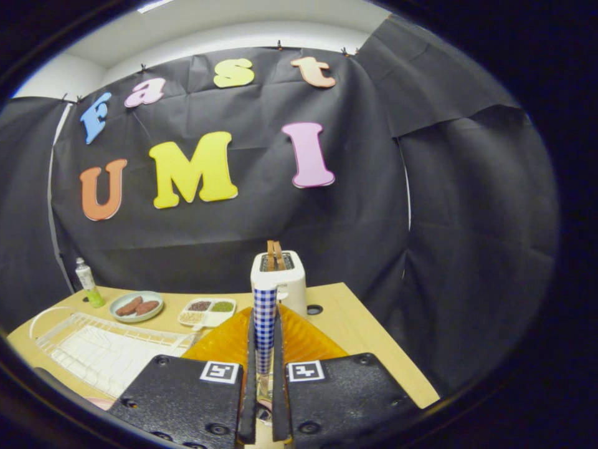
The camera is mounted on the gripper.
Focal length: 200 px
Operator: What's the camera's distance to pixel (246, 279)?
A) 194 mm
B) 371 mm
C) 1355 mm
D) 709 mm
Robot: D
Operator: Is pixel (372, 275) nearer to the point the photo was taken from than pixel (200, 355)?
A) No
B) Yes
Robot: A
Operator: Next: pixel (347, 318) or pixel (233, 230), which is closer to the camera?
A) pixel (347, 318)
B) pixel (233, 230)
Robot: A
Operator: How long would a straight line from pixel (347, 318) to pixel (200, 355) be?
A) 452 mm
B) 62 mm
C) 121 mm
D) 233 mm
Robot: A
